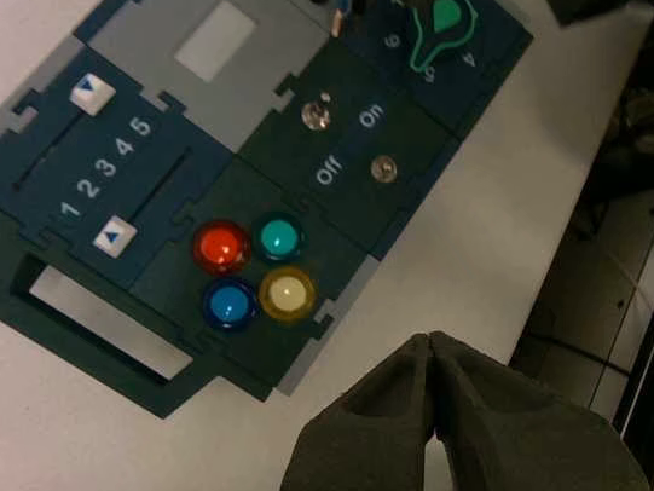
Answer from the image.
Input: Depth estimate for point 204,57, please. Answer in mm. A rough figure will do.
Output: 327mm from the camera.
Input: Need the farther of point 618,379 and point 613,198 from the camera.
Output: That's point 613,198.
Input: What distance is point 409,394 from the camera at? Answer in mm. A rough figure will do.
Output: Somewhere near 95mm.
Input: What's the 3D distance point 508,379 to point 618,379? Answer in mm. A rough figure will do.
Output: The distance is about 516mm.
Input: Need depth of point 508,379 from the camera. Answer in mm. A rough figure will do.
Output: Approximately 98mm.
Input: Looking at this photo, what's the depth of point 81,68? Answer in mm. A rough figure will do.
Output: Estimated at 315mm.
